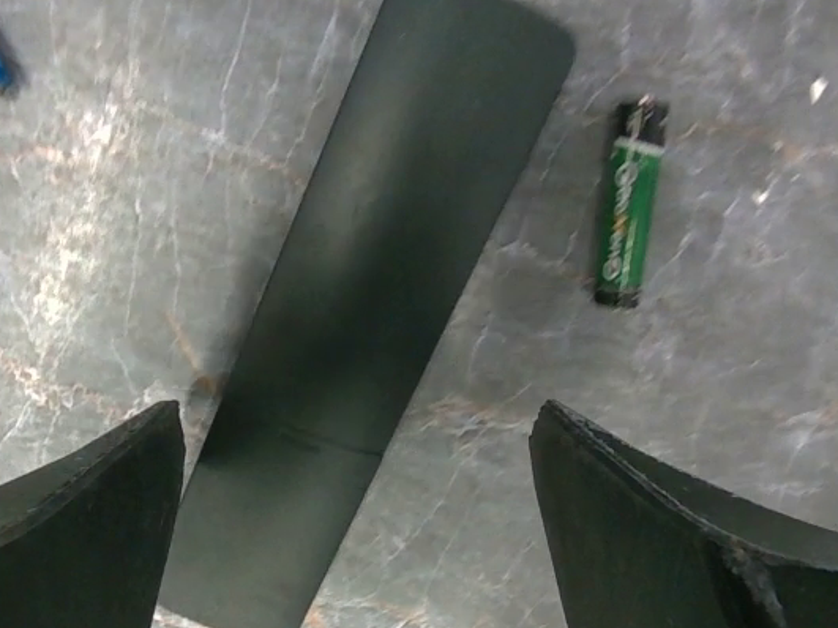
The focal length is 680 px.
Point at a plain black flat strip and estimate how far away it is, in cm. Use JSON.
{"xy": [377, 289], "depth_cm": 14.1}
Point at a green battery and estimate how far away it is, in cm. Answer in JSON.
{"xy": [625, 201], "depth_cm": 14.1}
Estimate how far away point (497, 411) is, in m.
0.161
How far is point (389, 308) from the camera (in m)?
0.142
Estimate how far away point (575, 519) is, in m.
0.118
